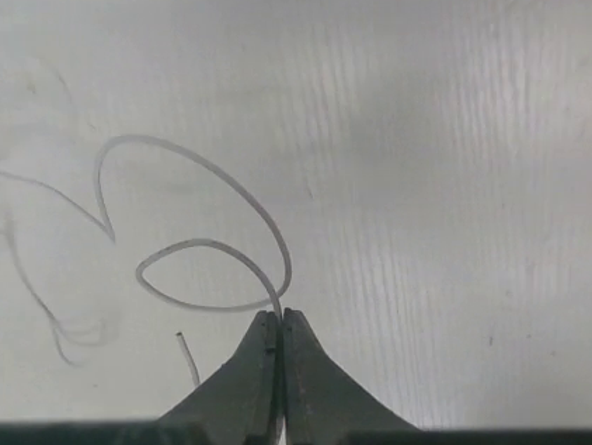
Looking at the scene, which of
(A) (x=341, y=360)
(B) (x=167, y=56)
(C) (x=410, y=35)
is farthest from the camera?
(A) (x=341, y=360)

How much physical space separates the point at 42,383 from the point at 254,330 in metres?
0.238

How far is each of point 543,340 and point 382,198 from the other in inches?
3.81

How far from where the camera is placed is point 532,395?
252 millimetres

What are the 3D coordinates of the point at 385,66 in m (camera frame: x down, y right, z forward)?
(-0.063, 0.036, 0.228)

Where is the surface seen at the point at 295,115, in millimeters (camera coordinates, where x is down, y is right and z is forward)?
(-46, 0, 240)

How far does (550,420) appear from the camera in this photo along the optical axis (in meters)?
0.253

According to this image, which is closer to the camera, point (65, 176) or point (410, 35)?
point (410, 35)

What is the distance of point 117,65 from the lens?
0.820 feet

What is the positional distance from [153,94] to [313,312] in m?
0.125

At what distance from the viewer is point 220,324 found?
0.274m

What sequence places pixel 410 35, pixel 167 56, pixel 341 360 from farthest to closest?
pixel 341 360, pixel 167 56, pixel 410 35

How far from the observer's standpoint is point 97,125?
25.9cm

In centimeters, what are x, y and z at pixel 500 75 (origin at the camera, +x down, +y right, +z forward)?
(-5.8, 8.0, 22.0)

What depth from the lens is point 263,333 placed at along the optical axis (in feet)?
0.399

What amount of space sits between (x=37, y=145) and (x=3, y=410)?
0.167 m

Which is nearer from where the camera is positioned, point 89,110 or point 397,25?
point 397,25

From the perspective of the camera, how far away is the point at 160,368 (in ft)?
0.945

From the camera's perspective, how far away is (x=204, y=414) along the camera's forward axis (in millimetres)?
78

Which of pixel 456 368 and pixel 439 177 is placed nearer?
pixel 439 177

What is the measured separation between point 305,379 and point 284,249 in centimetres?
16.4

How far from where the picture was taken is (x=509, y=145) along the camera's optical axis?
22.6 centimetres

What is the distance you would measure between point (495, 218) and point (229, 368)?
6.63 inches
